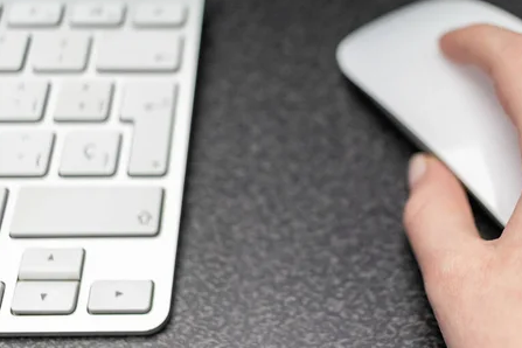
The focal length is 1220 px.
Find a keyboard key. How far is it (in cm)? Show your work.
Location: (87, 211)
Edges: (13, 214), (160, 209)
Size in the image = √((160 − 13)² + (214 − 209)²) = 147 px
Physical size ≈ 4.2 cm
Depth = focal length × physical size ÷ size in the image = 1220 × 4.2 ÷ 147 = 34.9 cm
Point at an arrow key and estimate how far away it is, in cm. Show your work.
Location: (120, 297)
Edges: (88, 299), (152, 294)
Size in the image = √((152 − 88)² + (299 − 294)²) = 64 px
Physical size ≈ 1.8 cm
Depth = focal length × physical size ÷ size in the image = 1220 × 1.8 ÷ 64 = 34.3 cm
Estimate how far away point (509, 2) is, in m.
0.417
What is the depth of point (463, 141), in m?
0.360
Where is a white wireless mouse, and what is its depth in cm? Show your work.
Location: (451, 92)
Edges: (367, 25), (521, 165)
Size in the image = √((521 − 367)² + (165 − 25)²) = 208 px
Physical size ≈ 6.3 cm
Depth = focal length × physical size ÷ size in the image = 1220 × 6.3 ÷ 208 = 37.0 cm
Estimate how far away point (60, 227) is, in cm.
34.4
